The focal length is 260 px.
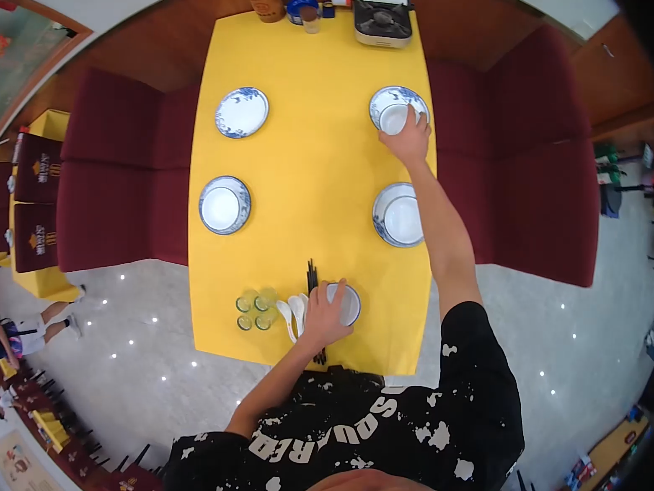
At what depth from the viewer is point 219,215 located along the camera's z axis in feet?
2.049

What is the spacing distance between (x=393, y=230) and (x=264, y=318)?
1.269ft

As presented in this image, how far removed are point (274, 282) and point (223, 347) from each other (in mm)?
280

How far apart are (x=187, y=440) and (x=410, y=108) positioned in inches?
30.93

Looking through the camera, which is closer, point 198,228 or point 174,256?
point 198,228

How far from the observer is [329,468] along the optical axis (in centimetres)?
18.1

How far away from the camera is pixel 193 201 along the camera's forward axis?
0.676 meters

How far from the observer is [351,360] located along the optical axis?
2.252 feet

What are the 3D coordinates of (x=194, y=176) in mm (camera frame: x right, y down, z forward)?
(-381, -201, 662)

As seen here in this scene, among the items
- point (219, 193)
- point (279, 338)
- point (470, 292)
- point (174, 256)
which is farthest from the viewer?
point (174, 256)

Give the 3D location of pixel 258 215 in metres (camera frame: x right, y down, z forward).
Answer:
(-0.181, -0.079, 0.665)

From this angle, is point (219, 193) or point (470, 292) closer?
point (470, 292)

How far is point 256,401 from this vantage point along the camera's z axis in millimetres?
418

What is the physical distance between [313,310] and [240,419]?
0.290 meters

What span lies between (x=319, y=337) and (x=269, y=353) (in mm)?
241

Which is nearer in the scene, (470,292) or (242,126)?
(470,292)

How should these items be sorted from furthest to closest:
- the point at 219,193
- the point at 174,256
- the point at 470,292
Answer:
the point at 174,256
the point at 219,193
the point at 470,292

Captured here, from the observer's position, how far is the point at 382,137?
553mm

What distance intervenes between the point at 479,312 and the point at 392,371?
1.553 feet

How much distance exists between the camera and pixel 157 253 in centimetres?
96.8

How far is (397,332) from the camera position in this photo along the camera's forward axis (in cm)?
66.5

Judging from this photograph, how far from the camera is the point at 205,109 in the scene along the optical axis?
0.640 meters

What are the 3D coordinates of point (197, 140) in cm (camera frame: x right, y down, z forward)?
(-37.8, -31.7, 65.5)
